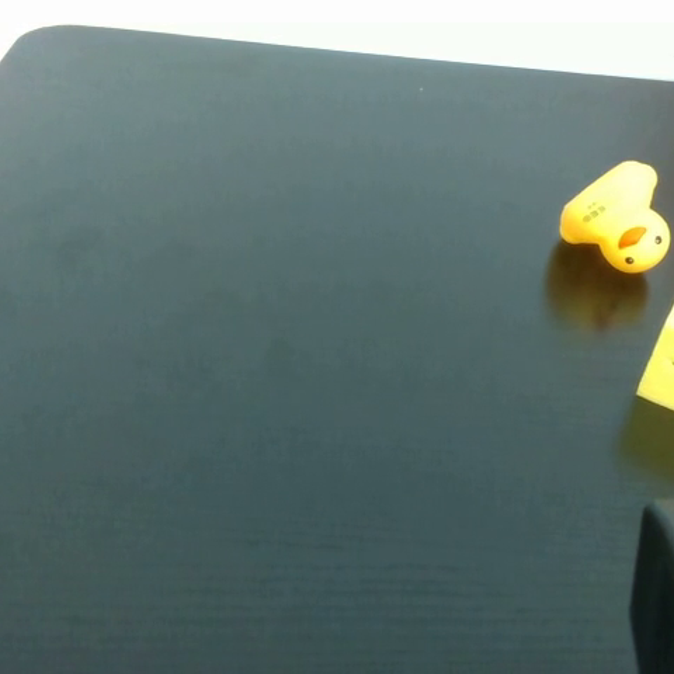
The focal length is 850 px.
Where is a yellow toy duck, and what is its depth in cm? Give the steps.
Pixel: (611, 216)
Endpoints: (602, 253), (649, 166)
Size in pixels = sqrt((649 - 602)^2 + (253 - 166)^2) = 99 px
True size ≈ 4.5 cm
Distance = focal length * true size / size in pixels = 850 * 4.5 / 99 = 38.6 cm
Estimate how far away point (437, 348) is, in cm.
35.0
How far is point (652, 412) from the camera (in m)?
0.333
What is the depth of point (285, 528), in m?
0.273
